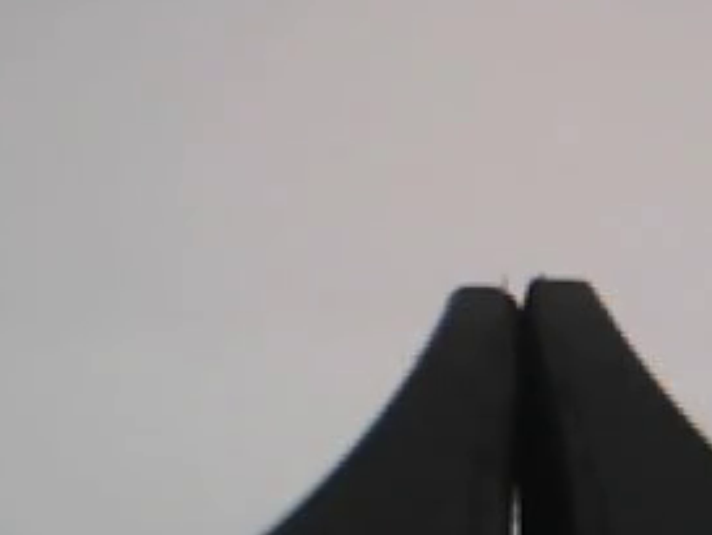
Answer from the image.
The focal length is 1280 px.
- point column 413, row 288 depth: 41.2 cm
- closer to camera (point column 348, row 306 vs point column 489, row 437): point column 489, row 437
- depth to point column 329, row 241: 43.5 cm
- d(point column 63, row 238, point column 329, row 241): 8.9 cm
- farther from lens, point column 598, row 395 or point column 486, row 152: point column 486, row 152
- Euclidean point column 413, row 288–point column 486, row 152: 8.1 cm
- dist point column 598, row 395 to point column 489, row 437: 1.0 cm
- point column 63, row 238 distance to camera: 44.7 cm
